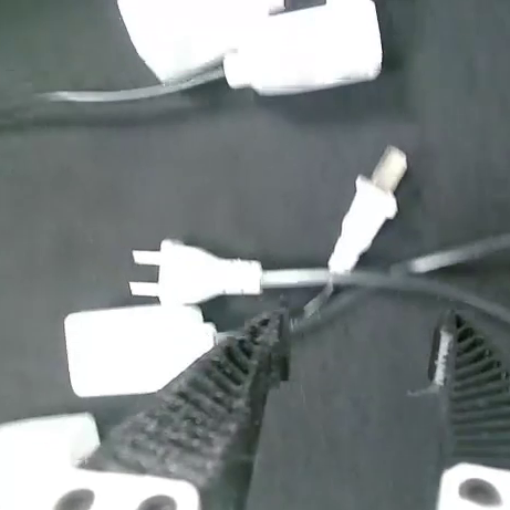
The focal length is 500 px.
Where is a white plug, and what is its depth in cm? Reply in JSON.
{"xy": [195, 274], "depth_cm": 19.2}
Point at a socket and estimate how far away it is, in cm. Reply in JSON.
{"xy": [134, 350], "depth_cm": 18.9}
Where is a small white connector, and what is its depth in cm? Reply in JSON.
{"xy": [367, 205], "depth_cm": 18.3}
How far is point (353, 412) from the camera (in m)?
0.202
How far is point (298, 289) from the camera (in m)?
0.203
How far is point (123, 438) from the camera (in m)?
0.086
